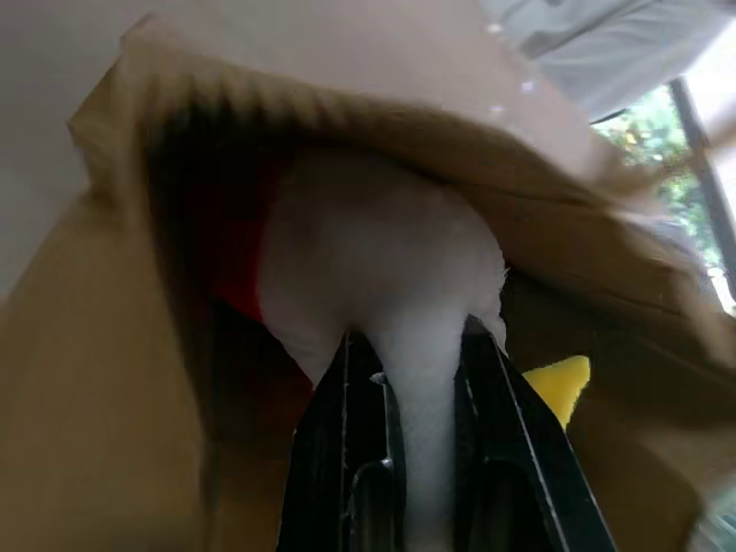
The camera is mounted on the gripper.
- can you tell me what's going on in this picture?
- a black gripper is reaching into an open brown paper bag with a soft white thing between its jaws, and there's something red and something yellow in the bag too.
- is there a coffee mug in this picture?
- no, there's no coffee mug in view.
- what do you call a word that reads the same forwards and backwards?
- it's called a palindrome.
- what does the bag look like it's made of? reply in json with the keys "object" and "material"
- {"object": "bag", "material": "brown paper"}
- Is the spot at 528,442 nearer than 10 centimeters to the camera or not? Yes or no?
- Yes
- Camera distance of the white plush toy @ 375,269? Measure in centimetres.
- Close to 8.3 centimeters.
- Quick one: the spot at 675,447 nearer the lens than the spot at 567,452? Yes or no?
- No
- I'd like the distance from the camera to the spot at 485,130. Measure in centimetres.
- About 7.0 centimeters from the camera.
